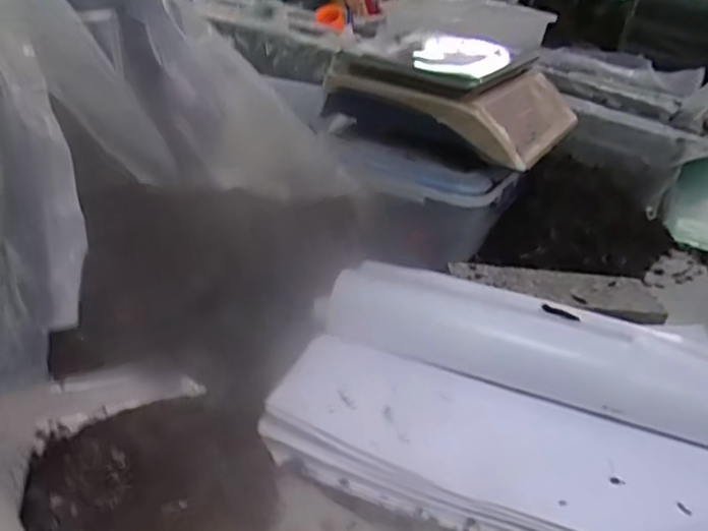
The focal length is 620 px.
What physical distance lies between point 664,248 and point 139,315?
92.5 centimetres

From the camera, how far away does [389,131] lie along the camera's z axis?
937 mm

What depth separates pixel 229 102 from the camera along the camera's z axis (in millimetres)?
799

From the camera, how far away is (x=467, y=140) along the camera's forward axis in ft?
2.835

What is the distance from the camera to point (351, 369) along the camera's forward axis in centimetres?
67.4

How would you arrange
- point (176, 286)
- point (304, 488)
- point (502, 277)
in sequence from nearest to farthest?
point (304, 488) < point (176, 286) < point (502, 277)

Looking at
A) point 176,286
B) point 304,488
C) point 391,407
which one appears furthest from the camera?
point 176,286

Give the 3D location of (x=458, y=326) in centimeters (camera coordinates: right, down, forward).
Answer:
(12.2, 7.1, 72.8)

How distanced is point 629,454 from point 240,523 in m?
0.388

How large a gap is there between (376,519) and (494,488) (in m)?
0.114

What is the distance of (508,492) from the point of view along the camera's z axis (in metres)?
0.580

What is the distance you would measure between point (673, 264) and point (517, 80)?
1.386 ft

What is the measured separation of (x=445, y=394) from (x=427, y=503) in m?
0.122

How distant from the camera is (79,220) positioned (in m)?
0.420

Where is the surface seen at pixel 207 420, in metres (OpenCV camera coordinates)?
(-0.140, 0.148, 0.594)

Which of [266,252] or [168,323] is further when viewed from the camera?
[266,252]

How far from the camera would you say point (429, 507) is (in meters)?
0.570

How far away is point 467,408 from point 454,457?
0.200 feet

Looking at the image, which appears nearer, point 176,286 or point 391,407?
point 391,407

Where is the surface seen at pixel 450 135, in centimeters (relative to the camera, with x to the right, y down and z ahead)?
(13.6, -18.4, 88.3)

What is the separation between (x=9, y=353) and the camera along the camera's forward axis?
0.410m

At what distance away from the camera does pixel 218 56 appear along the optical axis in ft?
2.641

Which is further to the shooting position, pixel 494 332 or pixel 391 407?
pixel 494 332
